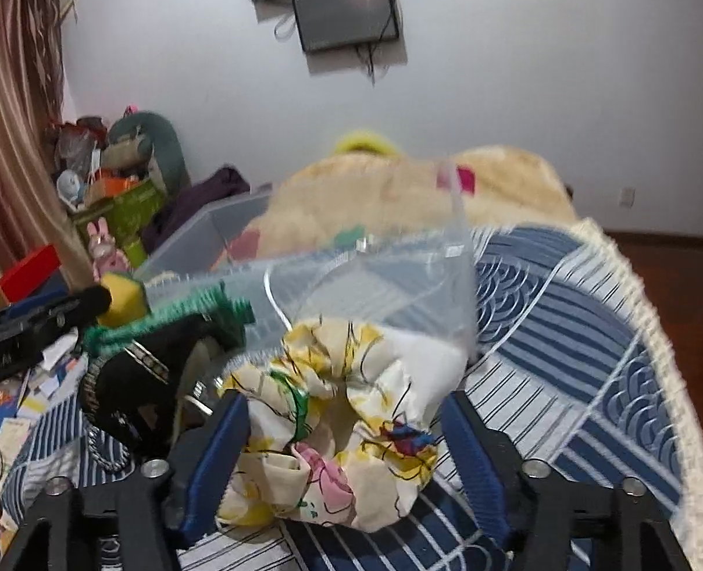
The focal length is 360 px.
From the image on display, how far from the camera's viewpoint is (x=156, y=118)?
1446 millimetres

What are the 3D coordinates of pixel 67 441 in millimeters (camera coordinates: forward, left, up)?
(216, 246, -129)

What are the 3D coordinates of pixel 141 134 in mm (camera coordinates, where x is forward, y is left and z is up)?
(1432, 1017, 759)

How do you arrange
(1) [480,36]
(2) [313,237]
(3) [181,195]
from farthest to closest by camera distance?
(1) [480,36]
(3) [181,195]
(2) [313,237]

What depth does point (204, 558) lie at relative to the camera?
0.419 ft

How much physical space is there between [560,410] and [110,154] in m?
1.990

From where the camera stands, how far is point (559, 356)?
17.3 cm

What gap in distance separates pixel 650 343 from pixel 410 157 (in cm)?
143.8

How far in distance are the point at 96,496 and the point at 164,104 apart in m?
1.920

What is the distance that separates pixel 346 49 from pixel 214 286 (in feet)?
4.717

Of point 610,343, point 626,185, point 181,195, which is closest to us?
point 610,343

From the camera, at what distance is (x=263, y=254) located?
37.2cm

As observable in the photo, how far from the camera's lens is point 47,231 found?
1276 mm

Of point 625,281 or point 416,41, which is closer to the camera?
point 625,281

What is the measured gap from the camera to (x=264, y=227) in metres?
0.355

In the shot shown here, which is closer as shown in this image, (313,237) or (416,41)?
(313,237)

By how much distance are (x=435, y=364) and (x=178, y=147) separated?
1762 millimetres

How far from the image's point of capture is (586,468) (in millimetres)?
120

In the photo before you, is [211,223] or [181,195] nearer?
[211,223]

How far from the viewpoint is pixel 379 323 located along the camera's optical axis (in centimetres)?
19.8

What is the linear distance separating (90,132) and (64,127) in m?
0.199

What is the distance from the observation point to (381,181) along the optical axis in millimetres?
310

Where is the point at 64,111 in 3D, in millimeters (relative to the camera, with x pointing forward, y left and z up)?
(1434, 1683, 1078)
